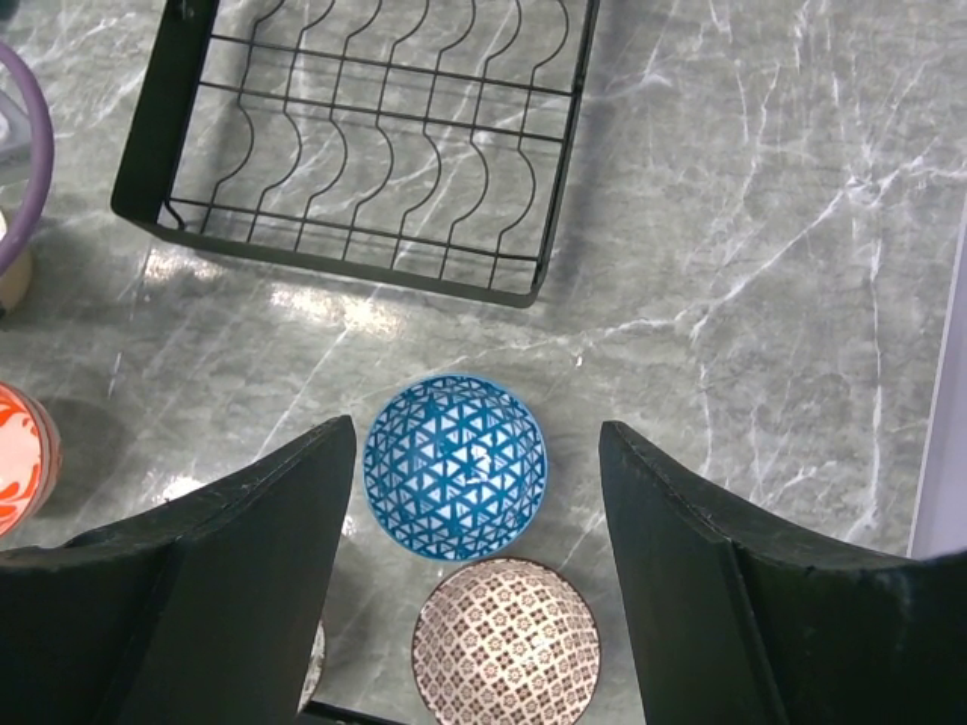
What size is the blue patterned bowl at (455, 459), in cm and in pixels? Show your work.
Physical size ≈ 11.7 cm
Opposite edges: (455, 375), (455, 561)
Apparent size = 561 - 375 = 186 px
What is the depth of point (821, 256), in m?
0.444
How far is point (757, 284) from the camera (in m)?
0.442
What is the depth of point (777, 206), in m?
0.447
